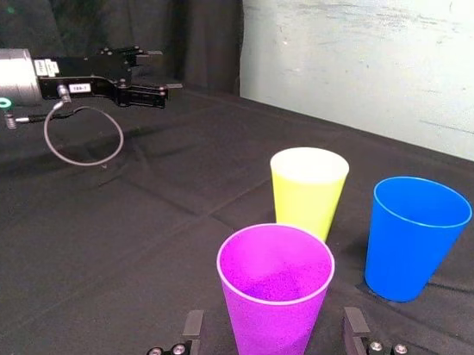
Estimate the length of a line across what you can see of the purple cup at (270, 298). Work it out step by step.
Physical size ≈ 5.4 cm
Edges: (221, 280), (317, 316)
Size in pixels = √((317 − 221)² + (316 − 280)²) = 103 px
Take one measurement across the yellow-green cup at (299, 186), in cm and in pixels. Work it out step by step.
Physical size ≈ 5.6 cm
Edges: (272, 178), (339, 200)
Size in pixels = √((339 − 272)² + (200 − 178)²) = 71 px
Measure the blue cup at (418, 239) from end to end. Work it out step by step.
Physical size ≈ 9.2 cm
Edges: (412, 299), (425, 179)
Size in pixels = √((425 − 412)² + (299 − 179)²) = 121 px
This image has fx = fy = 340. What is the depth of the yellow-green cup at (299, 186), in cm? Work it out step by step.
Depth = focal length × physical size / size in pixels = 340 × 5.6 / 71 = 26.8 cm
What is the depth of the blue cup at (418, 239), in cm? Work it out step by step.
Depth = focal length × physical size / size in pixels = 340 × 9.2 / 121 = 25.9 cm
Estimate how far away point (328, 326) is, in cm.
24.4
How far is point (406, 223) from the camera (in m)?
0.213
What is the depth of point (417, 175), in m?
0.433
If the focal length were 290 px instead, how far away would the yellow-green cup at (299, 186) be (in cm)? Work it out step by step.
Depth = focal length × physical size / size in pixels = 290 × 5.6 / 71 = 22.9 cm
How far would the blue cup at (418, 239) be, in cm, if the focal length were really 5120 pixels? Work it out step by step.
Depth = focal length × physical size / size in pixels = 5120 × 9.2 / 121 = 389.3 cm
